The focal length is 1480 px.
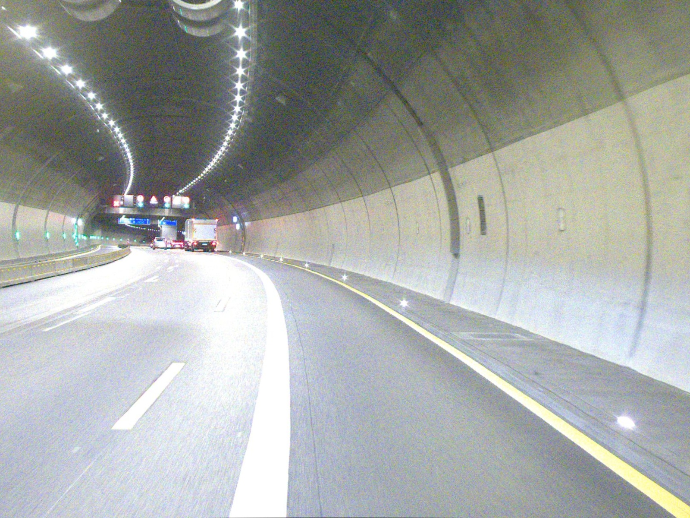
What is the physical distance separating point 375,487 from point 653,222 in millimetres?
8788

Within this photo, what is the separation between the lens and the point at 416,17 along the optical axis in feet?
86.1

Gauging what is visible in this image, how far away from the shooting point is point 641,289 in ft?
56.5

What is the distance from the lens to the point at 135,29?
48398mm

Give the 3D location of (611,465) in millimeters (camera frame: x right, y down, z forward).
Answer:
(1748, 1346, 9717)

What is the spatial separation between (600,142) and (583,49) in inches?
64.4

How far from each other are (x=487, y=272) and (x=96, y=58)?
28.9 m

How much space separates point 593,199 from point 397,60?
12311 mm

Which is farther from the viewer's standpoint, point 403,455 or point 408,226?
point 408,226

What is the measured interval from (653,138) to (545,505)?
860 centimetres

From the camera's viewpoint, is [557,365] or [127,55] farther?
[127,55]

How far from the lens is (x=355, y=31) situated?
33004mm

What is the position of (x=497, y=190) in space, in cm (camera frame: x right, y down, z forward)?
(295, -132, 2863)

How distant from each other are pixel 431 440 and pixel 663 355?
18.0ft

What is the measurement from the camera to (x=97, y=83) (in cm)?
6269

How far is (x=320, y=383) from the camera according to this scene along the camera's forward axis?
14942mm

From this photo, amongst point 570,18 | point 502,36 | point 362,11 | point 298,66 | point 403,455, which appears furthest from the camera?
point 298,66

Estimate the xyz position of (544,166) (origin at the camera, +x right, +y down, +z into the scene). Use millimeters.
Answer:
(3122, -1437, 23142)

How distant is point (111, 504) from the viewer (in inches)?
325

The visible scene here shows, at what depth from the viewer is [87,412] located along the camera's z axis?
12398 mm

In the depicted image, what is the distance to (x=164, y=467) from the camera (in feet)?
31.1

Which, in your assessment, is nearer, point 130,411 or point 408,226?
point 130,411

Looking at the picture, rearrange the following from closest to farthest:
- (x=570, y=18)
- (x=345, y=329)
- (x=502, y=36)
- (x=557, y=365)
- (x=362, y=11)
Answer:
(x=557, y=365) → (x=570, y=18) → (x=502, y=36) → (x=345, y=329) → (x=362, y=11)
